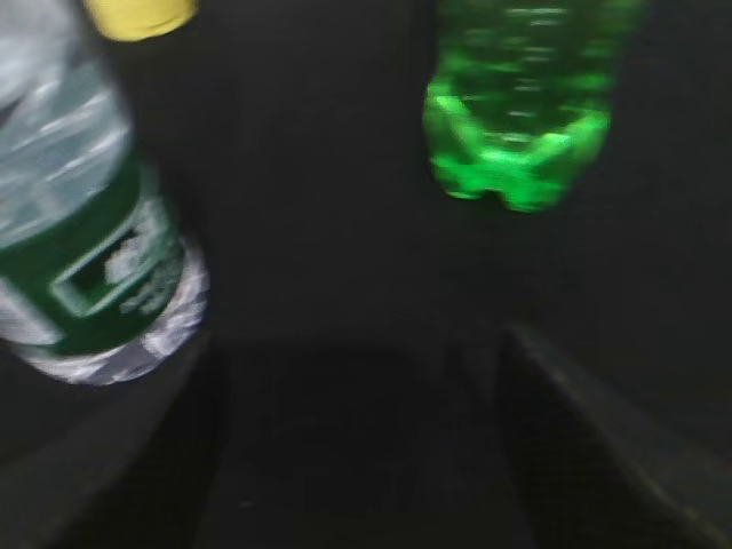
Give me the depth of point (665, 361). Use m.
0.159 m

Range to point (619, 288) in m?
0.172 m

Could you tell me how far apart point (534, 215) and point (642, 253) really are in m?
0.035 m

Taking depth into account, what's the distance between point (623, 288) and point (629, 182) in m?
0.044 m

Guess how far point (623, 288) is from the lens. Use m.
0.172 m

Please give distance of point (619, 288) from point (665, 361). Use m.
0.025 m

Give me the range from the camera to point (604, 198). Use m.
0.192 m

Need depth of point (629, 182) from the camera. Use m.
0.196 m

